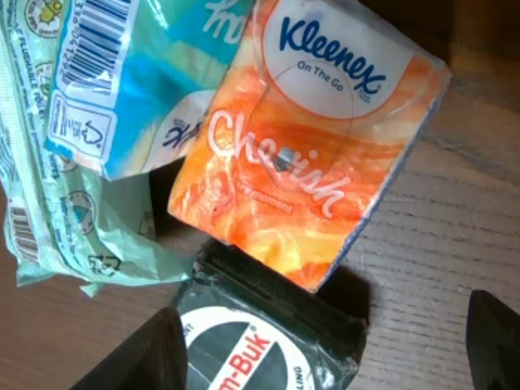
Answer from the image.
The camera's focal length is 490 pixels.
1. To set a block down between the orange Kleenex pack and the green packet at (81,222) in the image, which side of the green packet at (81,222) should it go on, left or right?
right
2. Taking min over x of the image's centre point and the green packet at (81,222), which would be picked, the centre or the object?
the object
